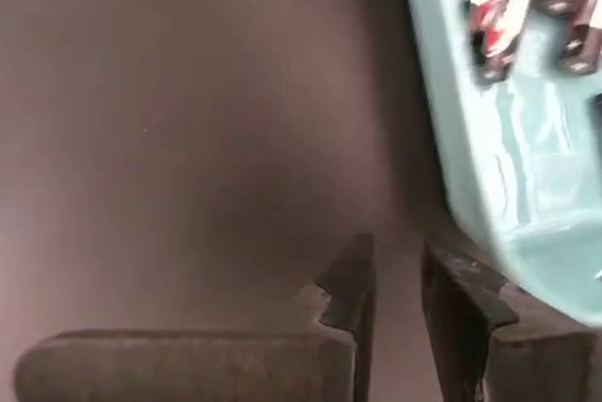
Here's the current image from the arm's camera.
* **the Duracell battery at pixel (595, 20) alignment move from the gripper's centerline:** 73 millimetres to the right, 59 millimetres up
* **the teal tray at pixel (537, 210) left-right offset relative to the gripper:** 55 millimetres to the right
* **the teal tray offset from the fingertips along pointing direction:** 37 millimetres
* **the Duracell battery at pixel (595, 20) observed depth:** 141 millimetres
